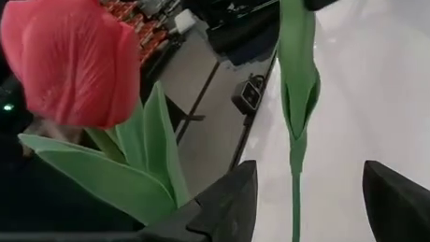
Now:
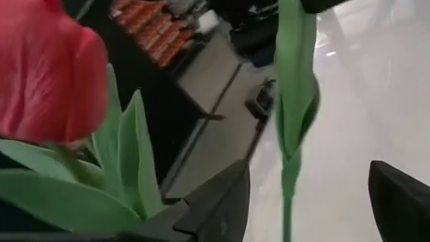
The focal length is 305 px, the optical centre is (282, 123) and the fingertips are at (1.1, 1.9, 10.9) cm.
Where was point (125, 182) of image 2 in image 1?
[151, 169]
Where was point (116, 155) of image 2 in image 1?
[141, 143]
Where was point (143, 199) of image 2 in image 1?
[173, 184]
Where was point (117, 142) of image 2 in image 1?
[141, 131]
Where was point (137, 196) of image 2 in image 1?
[168, 181]
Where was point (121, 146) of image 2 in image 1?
[147, 134]
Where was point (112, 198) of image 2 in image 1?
[152, 179]
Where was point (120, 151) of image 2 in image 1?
[146, 140]
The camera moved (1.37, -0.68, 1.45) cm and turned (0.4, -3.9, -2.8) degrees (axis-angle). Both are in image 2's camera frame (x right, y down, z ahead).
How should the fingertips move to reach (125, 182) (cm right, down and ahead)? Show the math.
In image 1: (151, 169)
Lens distortion: small
Without the rotation = (151, 169) rotated by (-0.4, 3.9, 2.8) degrees = (173, 164)
Shift in x = 173 − 125 = 48 px
Pixels from centre = 173 − 282 = -109 px
Depth = (focal length × move right − pixels from centre × move ahead) ÷ shift = (305 × 1.37 − (-109) × 1.45) ÷ 48 = (417.85 − (-158.05)) ÷ 48 = 575.9 ÷ 48 = 12.0 cm
Right of the camera = (x − centre x) × depth ÷ focal length = (125 − 282) × 12.0 ÷ 305 = -6.2 cm
Down from the camera = (y − centre y) × depth ÷ focal length = (182 − 123) × 12.0 ÷ 305 = 2.3 cm
Offset = (right, down, depth) − fingertips = (-6.2, 2.3, 12.0) − (1.1, 1.9, 10.9) = (-7.3, 0.4, 1.1) cm
Between the fingers? no
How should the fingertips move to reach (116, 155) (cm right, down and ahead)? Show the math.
In image 1: (141, 143)
Lens distortion: small
Without the rotation = (141, 143) rotated by (-0.4, 3.9, 2.8) degrees = (165, 138)
Shift in x = 165 − 116 = 49 px
Pixels from centre = 165 − 282 = -117 px
Depth = (focal length × move right − pixels from centre × move ahead) ÷ shift = (305 × 1.37 − (-117) × 1.45) ÷ 49 = (417.85 − (-169.65)) ÷ 49 = 587.5 ÷ 49 = 12.0 cm
Right of the camera = (x − centre x) × depth ÷ focal length = (116 − 282) × 12.0 ÷ 305 = -6.5 cm
Down from the camera = (y − centre y) × depth ÷ focal length = (155 − 123) × 12.0 ÷ 305 = 1.3 cm
Offset = (right, down, depth) − fingertips = (-6.5, 1.3, 12.0) − (1.1, 1.9, 10.9) = (-7.6, -0.6, 1.1) cm
Between the fingers? no
